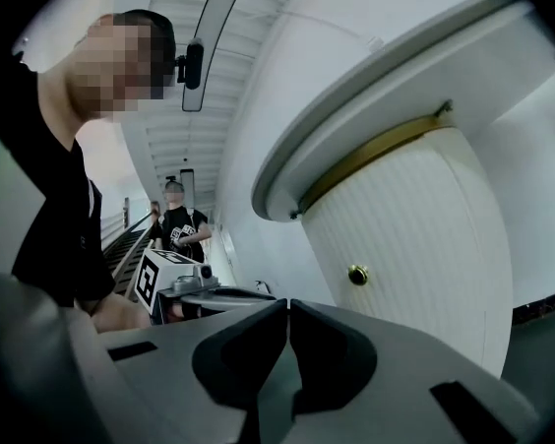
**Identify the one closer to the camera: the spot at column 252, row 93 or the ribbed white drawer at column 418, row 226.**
The ribbed white drawer at column 418, row 226.

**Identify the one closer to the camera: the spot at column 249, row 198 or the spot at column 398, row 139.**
The spot at column 398, row 139.

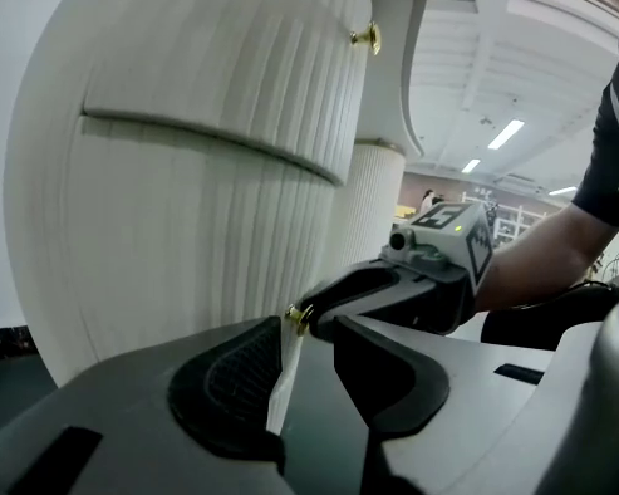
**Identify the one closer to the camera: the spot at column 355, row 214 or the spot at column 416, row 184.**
The spot at column 355, row 214.

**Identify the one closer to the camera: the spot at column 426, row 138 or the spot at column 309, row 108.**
The spot at column 309, row 108.

